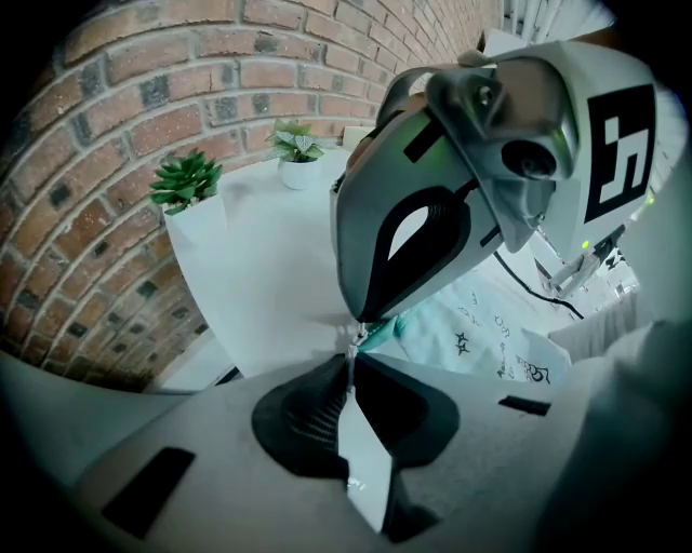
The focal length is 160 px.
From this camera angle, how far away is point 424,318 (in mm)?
115

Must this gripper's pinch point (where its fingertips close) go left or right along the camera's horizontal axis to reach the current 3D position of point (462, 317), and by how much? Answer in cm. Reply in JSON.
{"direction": "right", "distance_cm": 8.7}

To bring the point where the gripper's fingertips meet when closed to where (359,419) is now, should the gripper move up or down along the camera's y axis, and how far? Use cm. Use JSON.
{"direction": "down", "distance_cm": 4.0}

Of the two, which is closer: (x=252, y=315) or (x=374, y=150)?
(x=374, y=150)

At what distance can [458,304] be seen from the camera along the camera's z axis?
133 mm

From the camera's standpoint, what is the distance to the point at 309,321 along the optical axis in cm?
12.0

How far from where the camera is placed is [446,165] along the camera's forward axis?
0.06 meters

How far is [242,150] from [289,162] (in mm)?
158

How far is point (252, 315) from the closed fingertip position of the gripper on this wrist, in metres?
0.08

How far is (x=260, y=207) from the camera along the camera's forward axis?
0.605 feet

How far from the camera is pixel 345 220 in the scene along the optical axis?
0.08 metres

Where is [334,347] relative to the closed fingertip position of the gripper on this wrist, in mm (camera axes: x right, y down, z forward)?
(-16, -2, 2)

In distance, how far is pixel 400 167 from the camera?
64 millimetres

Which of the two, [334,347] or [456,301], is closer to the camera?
[334,347]

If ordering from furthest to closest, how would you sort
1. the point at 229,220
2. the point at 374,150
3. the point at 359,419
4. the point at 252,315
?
1. the point at 229,220
2. the point at 252,315
3. the point at 359,419
4. the point at 374,150

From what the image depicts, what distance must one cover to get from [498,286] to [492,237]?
123 mm

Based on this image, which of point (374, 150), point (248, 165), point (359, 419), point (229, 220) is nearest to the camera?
point (374, 150)

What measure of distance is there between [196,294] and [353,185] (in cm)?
15.2

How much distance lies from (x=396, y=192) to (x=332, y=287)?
91 millimetres

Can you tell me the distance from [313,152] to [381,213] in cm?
16.2

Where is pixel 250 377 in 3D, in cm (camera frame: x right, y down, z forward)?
(-6.0, 6.4, 8.4)

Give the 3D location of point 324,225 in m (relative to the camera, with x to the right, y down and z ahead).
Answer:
(-0.025, -0.059, 0.182)

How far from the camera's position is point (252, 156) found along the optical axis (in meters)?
0.25

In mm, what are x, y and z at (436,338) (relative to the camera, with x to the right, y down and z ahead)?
(65, 45, 105)

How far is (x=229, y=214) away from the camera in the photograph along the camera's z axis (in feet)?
0.56

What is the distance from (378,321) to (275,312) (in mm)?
79

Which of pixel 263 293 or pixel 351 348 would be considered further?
pixel 263 293
